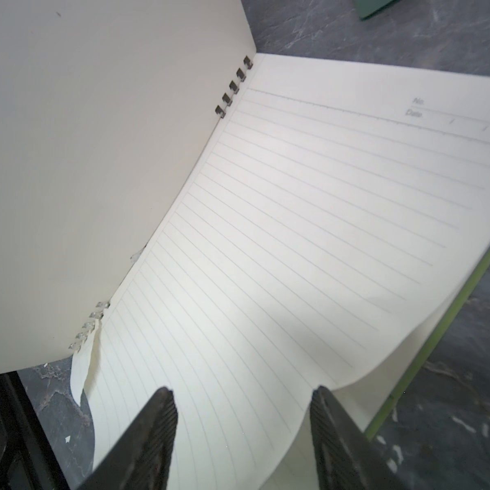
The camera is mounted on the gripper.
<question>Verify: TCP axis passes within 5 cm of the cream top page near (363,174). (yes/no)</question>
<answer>No</answer>
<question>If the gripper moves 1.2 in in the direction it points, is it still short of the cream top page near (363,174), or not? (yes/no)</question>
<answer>Yes</answer>
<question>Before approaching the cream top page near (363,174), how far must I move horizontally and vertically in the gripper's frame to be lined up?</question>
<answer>Right by 5.8 cm and up by 5.6 cm</answer>
